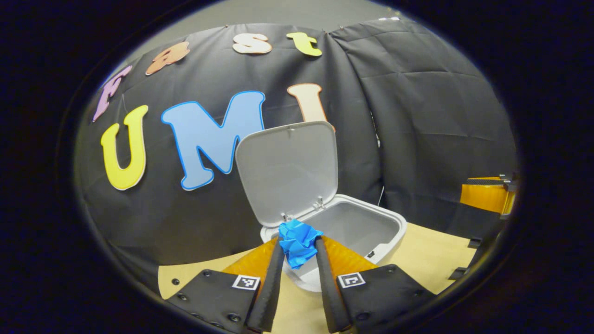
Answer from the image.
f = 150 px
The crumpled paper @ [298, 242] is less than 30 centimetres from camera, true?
Yes

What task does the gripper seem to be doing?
It seems to be putting a crumpled blue piece of material into an open container.

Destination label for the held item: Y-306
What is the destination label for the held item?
Y-306

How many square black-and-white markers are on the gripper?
Two

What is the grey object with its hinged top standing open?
A bin or box

